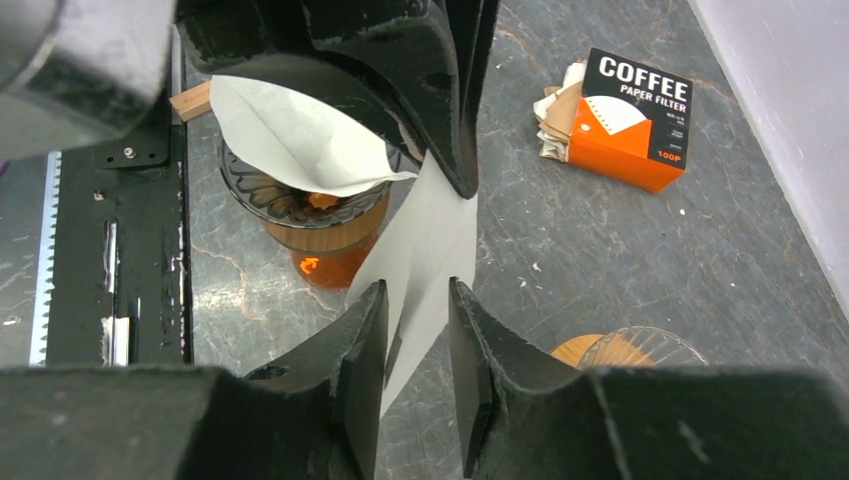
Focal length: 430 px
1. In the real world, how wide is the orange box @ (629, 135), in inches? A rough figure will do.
5 inches
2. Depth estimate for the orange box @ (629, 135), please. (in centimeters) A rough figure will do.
47 centimeters
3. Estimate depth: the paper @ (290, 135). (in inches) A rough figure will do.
11 inches
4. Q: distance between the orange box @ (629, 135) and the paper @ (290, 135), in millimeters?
370 millimeters
